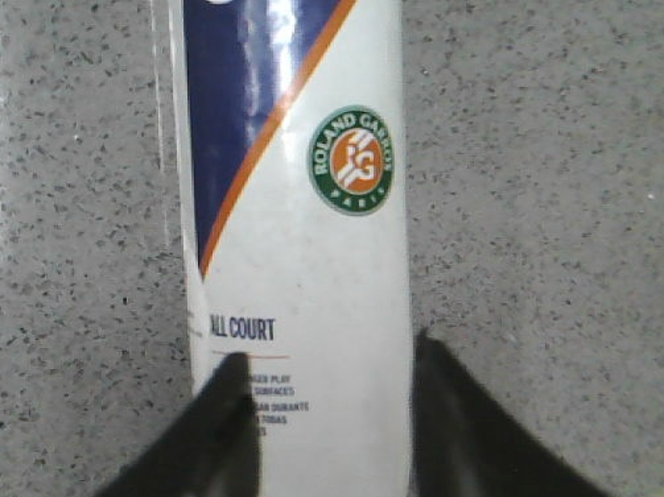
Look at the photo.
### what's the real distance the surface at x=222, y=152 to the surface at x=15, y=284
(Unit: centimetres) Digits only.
9.5

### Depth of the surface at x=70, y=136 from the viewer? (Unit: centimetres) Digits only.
22.1

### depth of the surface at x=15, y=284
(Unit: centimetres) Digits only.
22.0

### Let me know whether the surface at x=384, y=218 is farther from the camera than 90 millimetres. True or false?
true

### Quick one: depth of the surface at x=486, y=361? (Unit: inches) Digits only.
11.3

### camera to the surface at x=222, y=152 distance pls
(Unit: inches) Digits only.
7.0

